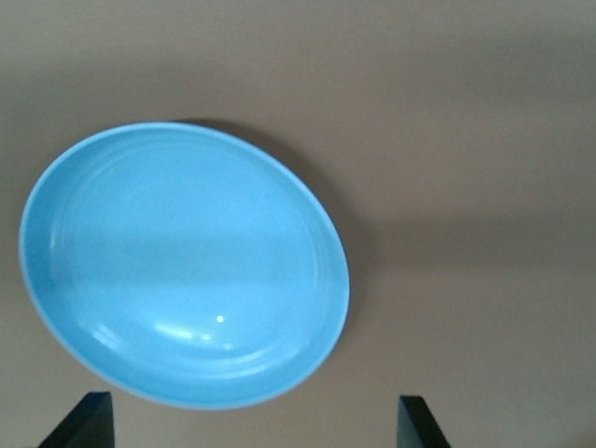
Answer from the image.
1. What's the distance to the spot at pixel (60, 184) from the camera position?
0.278 m.
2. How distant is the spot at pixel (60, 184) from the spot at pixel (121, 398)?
0.181 m.
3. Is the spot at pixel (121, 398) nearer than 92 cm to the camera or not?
Yes.
